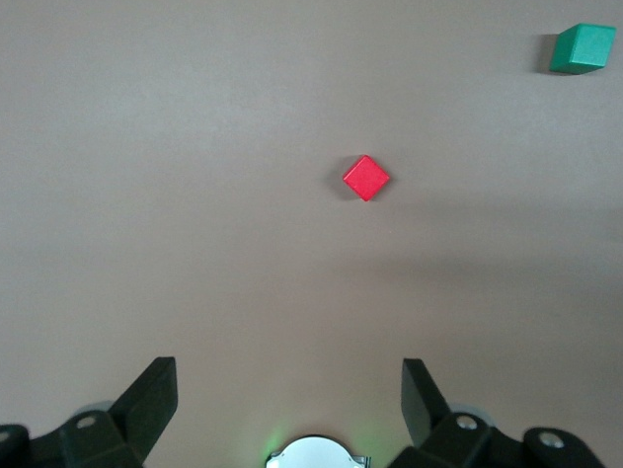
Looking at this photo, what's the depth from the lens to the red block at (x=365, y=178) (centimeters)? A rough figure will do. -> 55 cm.
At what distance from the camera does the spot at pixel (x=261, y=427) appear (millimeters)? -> 716 mm.
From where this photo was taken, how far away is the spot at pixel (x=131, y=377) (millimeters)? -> 708 mm.
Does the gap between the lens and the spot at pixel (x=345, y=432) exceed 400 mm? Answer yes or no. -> Yes.
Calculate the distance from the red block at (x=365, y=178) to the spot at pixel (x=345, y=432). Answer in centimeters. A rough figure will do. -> 48 cm.
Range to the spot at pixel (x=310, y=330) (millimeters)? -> 666 mm.
